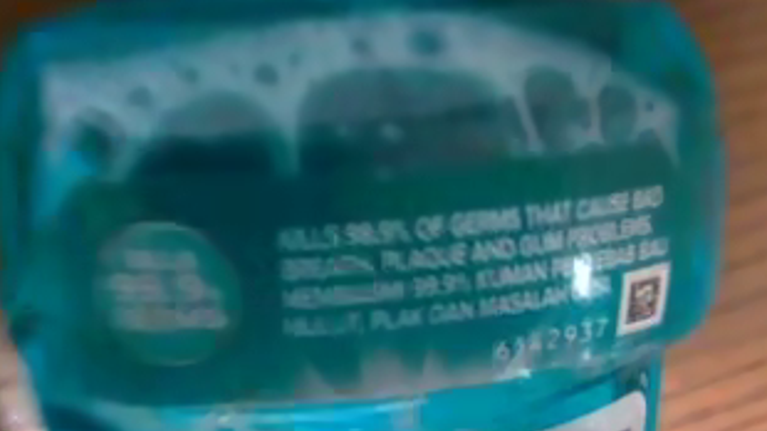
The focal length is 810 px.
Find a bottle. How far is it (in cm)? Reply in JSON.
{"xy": [352, 152], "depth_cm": 6.5}
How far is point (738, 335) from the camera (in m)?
0.119
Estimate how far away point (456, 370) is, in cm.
7.0
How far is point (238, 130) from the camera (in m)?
0.065
